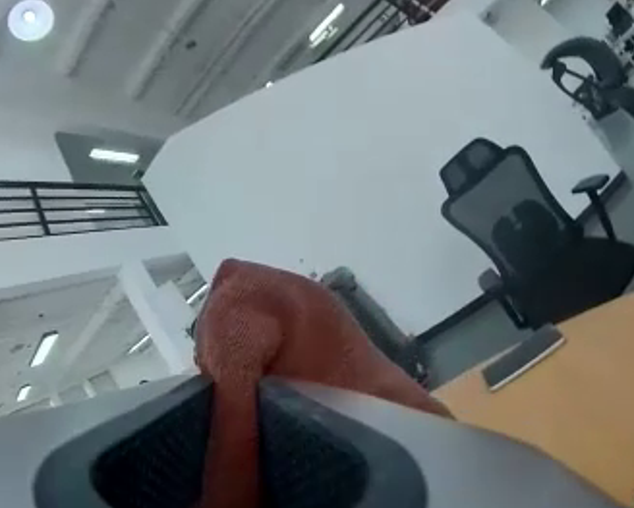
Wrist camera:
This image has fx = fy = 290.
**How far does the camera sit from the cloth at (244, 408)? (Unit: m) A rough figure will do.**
0.1 m

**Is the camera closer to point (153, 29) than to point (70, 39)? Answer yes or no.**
no

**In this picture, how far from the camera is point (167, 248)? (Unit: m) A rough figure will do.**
3.0 m

